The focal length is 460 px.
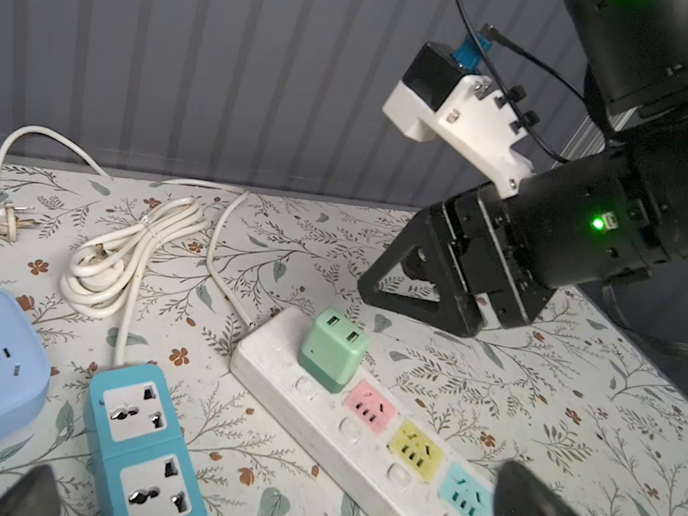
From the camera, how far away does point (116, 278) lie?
1.177ft

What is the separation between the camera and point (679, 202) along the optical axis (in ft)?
0.711

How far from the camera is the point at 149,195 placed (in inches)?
19.38

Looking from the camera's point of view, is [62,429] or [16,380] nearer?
[16,380]

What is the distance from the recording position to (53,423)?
0.285 metres

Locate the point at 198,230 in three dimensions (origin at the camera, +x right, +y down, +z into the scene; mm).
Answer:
(-159, -28, 484)

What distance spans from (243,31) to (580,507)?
20.89 inches

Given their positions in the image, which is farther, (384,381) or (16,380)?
(384,381)

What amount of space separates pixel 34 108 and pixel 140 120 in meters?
0.113

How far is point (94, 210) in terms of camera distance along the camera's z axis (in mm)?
439

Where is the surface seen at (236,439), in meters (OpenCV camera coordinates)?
(-0.080, 0.122, 0.338)

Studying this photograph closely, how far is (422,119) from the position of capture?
27.7 cm

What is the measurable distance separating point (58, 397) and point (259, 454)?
14.5cm

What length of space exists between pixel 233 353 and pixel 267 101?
1.050 ft

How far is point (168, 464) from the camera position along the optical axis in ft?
0.908

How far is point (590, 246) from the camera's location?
239mm

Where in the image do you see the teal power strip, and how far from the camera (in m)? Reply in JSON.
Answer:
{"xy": [145, 455], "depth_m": 0.269}

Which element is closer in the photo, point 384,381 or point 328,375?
point 328,375

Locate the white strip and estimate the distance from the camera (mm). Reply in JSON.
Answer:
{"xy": [278, 376], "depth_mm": 358}
